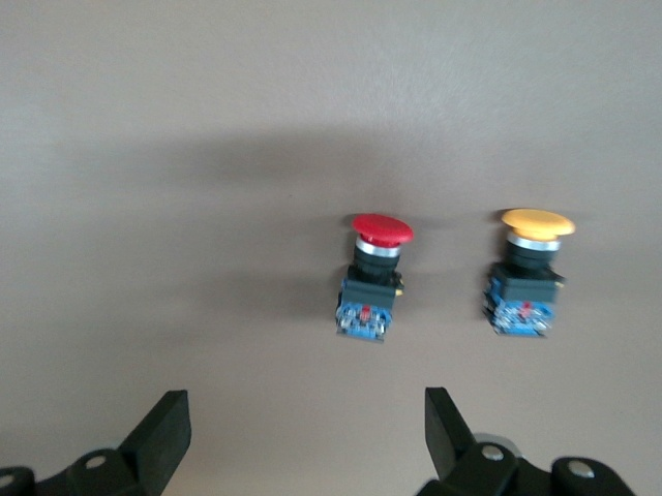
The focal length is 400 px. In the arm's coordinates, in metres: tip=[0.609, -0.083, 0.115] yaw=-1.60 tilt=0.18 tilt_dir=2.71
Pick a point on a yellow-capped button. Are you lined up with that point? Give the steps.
Yellow-capped button: at (532, 224)
Where the gripper would land: (328, 286)
Error right in the image ≈ 0.121 m
Error up in the image ≈ 0.052 m
Image right, in the arm's axes = (cos(yaw), sin(yaw)) = (cos(-1.60), sin(-1.60)) = (-0.029, -1.000)
Image up, in the arm's axes = (-sin(yaw), cos(yaw)) = (1.000, -0.029)
Move = error right × image right + error up × image up = 0.121 × (-0.029, -1.000) + 0.052 × (1.000, -0.029) = (0.048, -0.123) m
New position = tip + move = (0.609, -0.083) + (0.048, -0.123) = (0.657, -0.206) m
Length of the move = √(0.048² + (-0.123)²) = 0.132 m
Lined up (within 0.02 m)? 0.132 ≥ 0.02, so no
